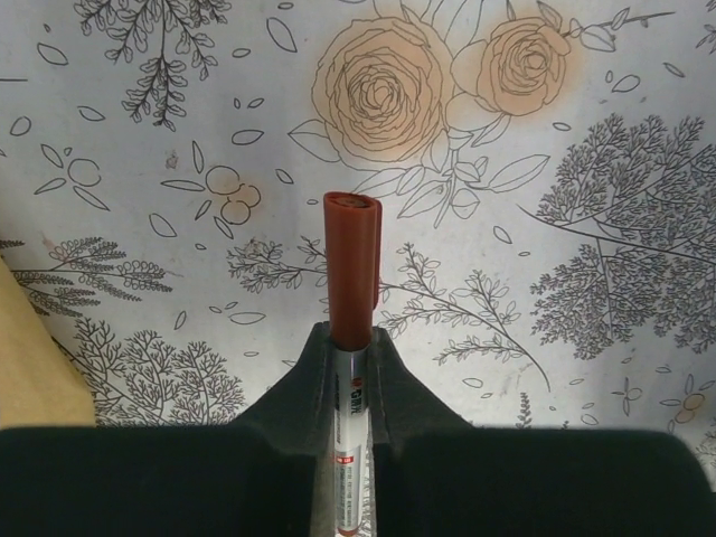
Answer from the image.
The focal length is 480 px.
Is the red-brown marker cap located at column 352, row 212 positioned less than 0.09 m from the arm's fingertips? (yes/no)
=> yes
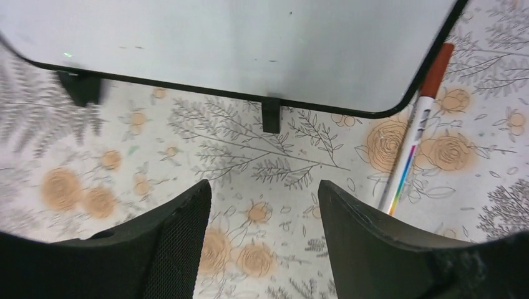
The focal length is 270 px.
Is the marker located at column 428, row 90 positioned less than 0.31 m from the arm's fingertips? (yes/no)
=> yes
